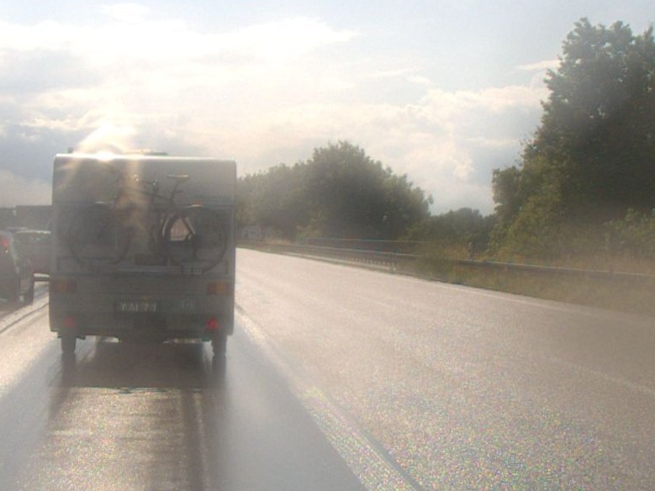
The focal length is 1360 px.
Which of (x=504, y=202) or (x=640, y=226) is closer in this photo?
(x=640, y=226)

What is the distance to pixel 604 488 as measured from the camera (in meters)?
8.53

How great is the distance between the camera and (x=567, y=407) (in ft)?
41.3

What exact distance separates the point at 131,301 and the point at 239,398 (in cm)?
160

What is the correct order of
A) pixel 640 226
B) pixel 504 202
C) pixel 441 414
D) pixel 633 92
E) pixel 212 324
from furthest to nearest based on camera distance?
1. pixel 504 202
2. pixel 633 92
3. pixel 640 226
4. pixel 212 324
5. pixel 441 414

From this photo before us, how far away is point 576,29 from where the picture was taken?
48622 mm

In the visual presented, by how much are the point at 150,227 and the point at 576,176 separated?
115ft

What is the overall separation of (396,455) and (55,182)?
7.10 m

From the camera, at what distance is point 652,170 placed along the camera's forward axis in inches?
1817

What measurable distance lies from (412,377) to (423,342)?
4745 mm

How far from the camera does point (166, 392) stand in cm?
1550

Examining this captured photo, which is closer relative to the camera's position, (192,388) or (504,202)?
(192,388)

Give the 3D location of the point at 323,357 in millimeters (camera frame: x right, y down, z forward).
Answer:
(-60, 1334, 16976)

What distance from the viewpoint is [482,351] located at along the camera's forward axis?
18164 millimetres

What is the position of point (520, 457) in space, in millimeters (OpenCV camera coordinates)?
(1323, 1395, 9571)

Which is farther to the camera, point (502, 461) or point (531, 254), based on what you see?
point (531, 254)

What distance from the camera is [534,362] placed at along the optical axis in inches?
667

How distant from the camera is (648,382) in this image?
14944 mm

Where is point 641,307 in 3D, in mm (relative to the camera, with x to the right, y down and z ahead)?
(6654, 1260, 29795)

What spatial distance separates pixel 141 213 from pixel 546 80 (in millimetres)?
35471

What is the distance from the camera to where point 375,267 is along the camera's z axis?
2581 inches

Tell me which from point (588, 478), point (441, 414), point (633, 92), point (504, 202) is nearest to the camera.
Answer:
point (588, 478)

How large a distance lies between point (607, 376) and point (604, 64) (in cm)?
3425
